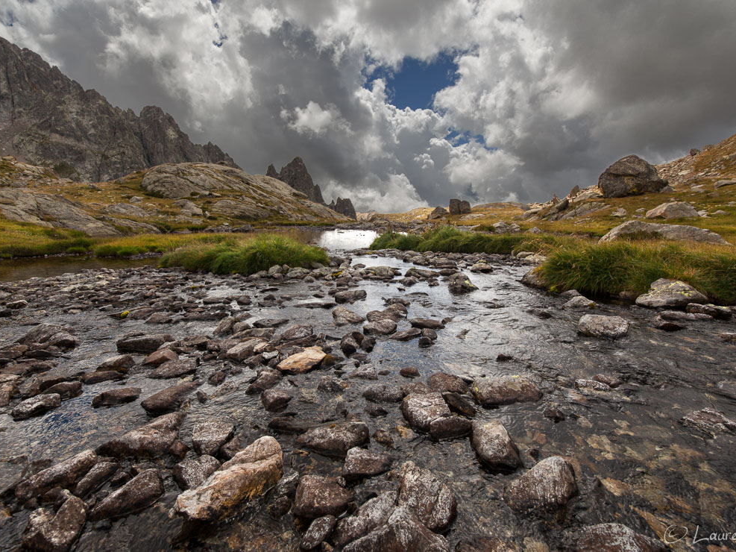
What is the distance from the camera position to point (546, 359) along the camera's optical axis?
6232mm

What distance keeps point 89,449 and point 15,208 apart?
6631 cm

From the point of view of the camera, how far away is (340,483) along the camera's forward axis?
126 inches

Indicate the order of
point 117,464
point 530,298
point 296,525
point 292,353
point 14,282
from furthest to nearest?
point 14,282
point 530,298
point 292,353
point 117,464
point 296,525

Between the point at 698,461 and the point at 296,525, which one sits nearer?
the point at 296,525

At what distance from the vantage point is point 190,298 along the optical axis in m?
12.0

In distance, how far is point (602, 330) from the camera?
750 centimetres

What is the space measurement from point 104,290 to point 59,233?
129 ft

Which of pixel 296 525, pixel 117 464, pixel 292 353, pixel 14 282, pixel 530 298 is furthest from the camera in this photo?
pixel 14 282

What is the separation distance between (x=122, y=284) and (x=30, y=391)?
12039 millimetres

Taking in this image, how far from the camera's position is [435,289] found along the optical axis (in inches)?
525

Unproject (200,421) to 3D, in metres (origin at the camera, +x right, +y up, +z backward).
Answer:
(-2.37, -2.06, -4.32)

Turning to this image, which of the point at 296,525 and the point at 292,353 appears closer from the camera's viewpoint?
the point at 296,525

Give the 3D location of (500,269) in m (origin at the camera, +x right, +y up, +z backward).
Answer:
(8.47, 0.38, -19.49)

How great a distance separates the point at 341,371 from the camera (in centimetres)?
573

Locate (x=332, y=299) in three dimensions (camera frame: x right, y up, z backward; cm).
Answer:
(-137, -91, -1170)

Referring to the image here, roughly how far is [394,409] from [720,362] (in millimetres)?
6522

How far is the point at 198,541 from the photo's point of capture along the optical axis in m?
2.62

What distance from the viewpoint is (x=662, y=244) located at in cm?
1337

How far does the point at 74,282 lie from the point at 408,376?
1898 centimetres

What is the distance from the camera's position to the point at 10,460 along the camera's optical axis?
3511mm

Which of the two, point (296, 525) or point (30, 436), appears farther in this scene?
point (30, 436)

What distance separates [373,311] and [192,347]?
4.93m
